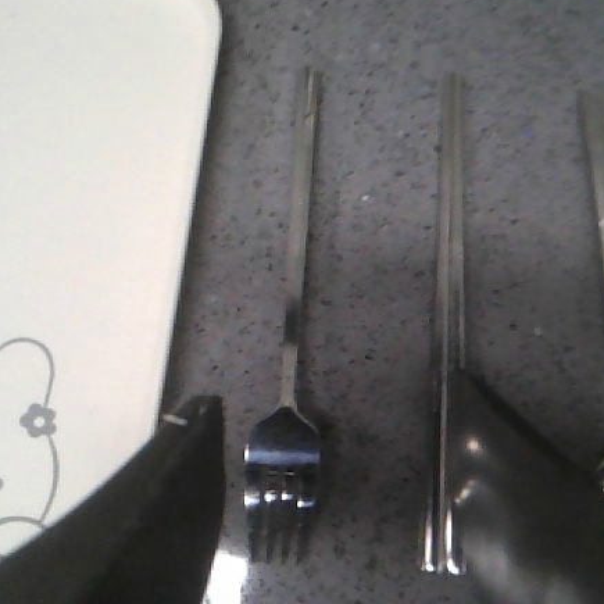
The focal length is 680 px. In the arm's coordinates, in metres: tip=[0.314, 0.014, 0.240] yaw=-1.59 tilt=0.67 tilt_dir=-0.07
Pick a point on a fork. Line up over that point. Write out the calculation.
Fork: pixel (283, 440)
Spot straight below the gripper: (330, 458)
Error right in the picture ~ -0.015 m
Error up in the picture ~ 0.006 m
Picture right, in the arm's axes = (cos(yaw), sin(yaw)) = (cos(-1.59), sin(-1.59)) = (-0.019, -1.000)
Picture up, in the arm's axes = (-sin(yaw), cos(yaw)) = (1.000, -0.019)
Move = error right * picture right + error up * picture up = -0.015 * (-0.019, -1.000) + 0.006 * (1.000, -0.019) = (0.006, 0.015) m
New position = tip + move = (0.314, 0.014) + (0.006, 0.015) = (0.320, 0.029) m
Distance to move = sqrt(0.006**2 + 0.015**2) = 0.016 m
Already lined up (within 0.02 m)? 0.016 < 0.02, so yes
